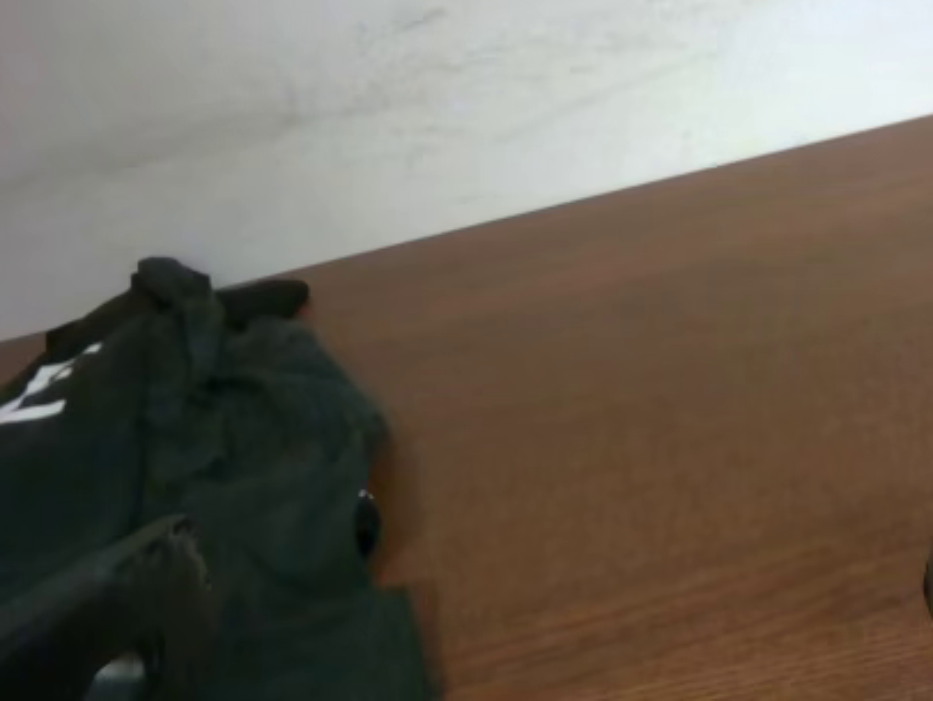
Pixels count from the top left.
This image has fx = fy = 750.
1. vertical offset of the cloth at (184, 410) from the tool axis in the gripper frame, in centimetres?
down: 17.9
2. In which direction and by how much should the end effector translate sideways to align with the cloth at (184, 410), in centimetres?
left: 22.3
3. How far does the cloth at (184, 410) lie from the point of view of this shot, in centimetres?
42.8
